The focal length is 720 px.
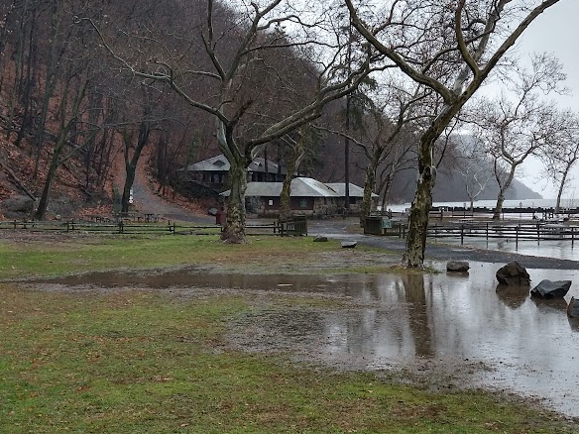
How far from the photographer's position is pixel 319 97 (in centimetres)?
3351

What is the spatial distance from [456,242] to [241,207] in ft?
41.9

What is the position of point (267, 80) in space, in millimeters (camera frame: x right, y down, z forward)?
(-1400, -8942, 48807)

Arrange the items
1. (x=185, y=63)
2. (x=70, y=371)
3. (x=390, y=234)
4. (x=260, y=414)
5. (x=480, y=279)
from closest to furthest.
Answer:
1. (x=260, y=414)
2. (x=70, y=371)
3. (x=480, y=279)
4. (x=390, y=234)
5. (x=185, y=63)

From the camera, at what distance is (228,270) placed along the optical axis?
76.6ft

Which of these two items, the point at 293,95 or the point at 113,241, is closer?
the point at 113,241

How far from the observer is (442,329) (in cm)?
1311

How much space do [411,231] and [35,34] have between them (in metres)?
41.4

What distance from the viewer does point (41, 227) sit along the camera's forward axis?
1522 inches

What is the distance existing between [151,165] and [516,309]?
63524mm

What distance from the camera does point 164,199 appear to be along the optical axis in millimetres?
70390

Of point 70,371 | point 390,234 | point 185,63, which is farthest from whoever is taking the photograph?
point 185,63

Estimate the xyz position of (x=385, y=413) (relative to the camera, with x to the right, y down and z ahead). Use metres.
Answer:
(1.03, 2.12, 7.63)

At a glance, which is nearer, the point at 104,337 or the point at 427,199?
the point at 104,337

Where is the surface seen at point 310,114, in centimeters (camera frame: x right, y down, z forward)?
(99, -450, 3244)

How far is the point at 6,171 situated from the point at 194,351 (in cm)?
3983

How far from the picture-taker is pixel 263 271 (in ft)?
76.5

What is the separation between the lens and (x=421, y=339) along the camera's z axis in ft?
39.8

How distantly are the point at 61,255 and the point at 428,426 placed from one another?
21869mm

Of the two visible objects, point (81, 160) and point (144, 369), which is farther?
point (81, 160)

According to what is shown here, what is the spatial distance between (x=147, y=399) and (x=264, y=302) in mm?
8173

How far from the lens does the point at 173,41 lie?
54.7m

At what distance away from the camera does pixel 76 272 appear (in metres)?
21.7
